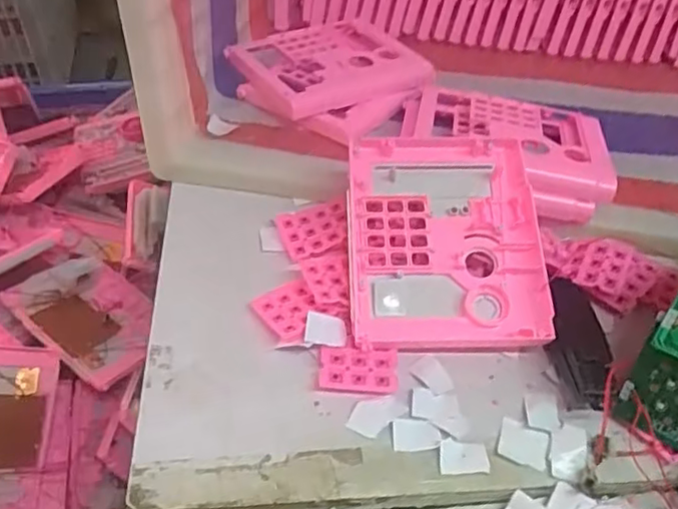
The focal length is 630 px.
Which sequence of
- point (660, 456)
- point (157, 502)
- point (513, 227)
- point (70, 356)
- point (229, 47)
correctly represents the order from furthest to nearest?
point (70, 356), point (229, 47), point (513, 227), point (660, 456), point (157, 502)

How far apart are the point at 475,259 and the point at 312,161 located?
17.4 cm

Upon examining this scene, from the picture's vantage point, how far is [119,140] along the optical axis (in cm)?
91.0

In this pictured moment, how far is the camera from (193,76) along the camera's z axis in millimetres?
534

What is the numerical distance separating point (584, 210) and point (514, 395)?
0.559ft

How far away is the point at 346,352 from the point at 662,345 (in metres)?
0.189

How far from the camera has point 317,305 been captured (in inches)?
17.16

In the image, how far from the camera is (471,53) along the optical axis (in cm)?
71.7

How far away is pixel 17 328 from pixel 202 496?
47.2cm

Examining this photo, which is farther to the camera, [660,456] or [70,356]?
[70,356]

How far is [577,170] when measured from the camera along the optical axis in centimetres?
50.1

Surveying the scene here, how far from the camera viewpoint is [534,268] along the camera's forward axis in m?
0.442

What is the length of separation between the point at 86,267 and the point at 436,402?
1.715 feet

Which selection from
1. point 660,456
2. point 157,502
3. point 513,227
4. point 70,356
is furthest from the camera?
point 70,356

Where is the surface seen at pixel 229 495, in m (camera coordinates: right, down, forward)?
(-0.061, 0.134, 0.351)

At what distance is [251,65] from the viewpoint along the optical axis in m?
0.615

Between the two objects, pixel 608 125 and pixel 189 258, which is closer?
pixel 189 258

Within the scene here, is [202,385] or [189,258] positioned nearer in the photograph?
[202,385]

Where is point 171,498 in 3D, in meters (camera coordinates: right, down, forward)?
(-0.092, 0.134, 0.347)

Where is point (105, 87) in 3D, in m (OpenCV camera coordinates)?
(-0.405, -0.289, 1.094)

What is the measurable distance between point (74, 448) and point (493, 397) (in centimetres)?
51.0

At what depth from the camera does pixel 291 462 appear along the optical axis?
1.210 feet

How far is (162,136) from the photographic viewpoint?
559 millimetres
